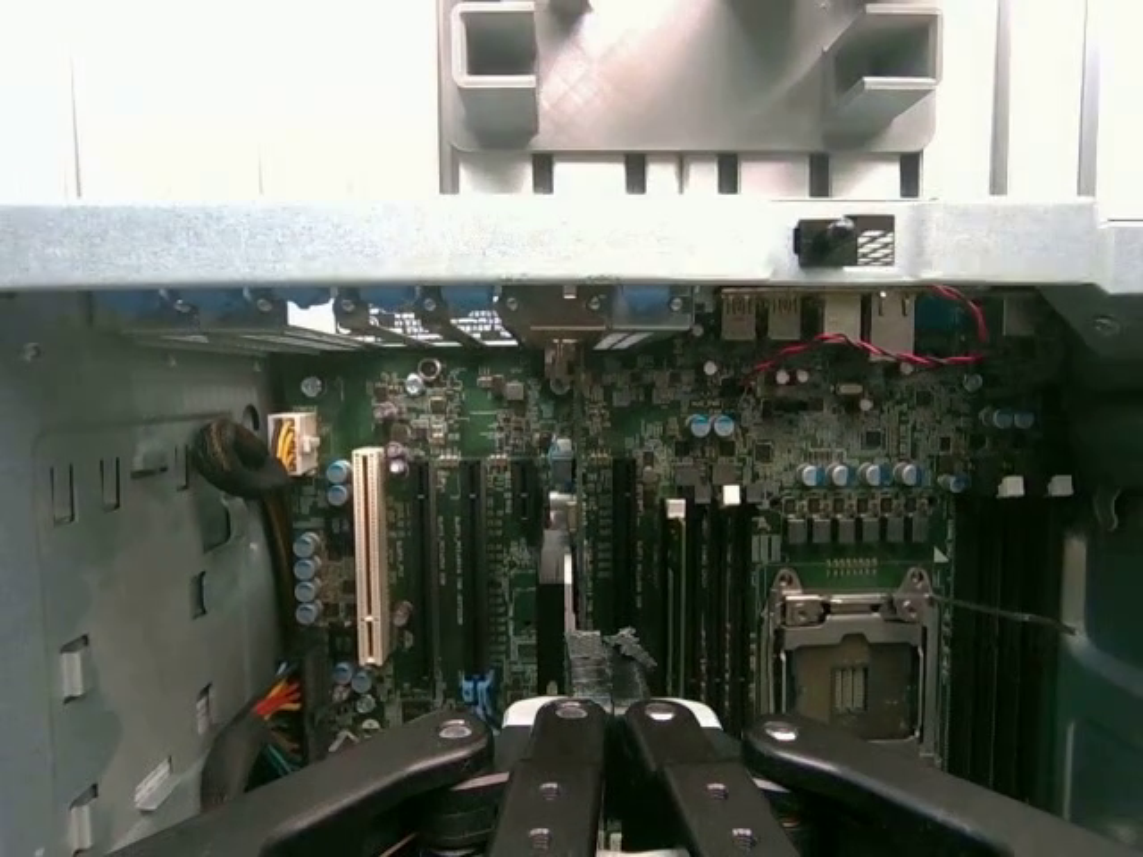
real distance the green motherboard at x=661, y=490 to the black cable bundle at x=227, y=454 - 16.2 centimeters
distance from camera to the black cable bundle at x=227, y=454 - 22.2 centimeters
